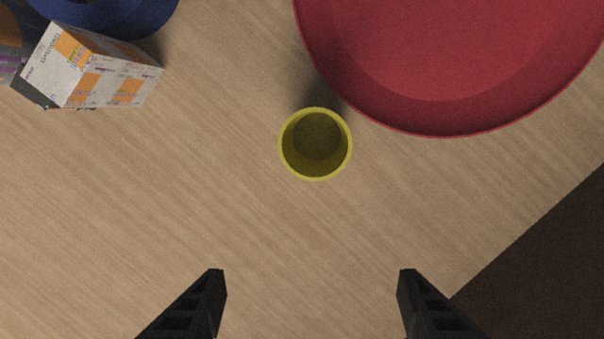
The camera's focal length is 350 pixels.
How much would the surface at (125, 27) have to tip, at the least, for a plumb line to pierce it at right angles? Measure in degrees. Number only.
90
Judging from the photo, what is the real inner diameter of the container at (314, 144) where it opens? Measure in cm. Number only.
5
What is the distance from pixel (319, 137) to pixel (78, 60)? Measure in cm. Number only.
18
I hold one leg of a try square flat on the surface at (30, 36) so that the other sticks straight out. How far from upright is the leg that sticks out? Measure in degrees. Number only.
90
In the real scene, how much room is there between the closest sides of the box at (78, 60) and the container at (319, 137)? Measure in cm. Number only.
12
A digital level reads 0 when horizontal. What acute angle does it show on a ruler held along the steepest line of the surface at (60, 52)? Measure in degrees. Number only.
0
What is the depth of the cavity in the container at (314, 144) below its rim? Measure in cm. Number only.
6
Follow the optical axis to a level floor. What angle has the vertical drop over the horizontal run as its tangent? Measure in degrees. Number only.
79
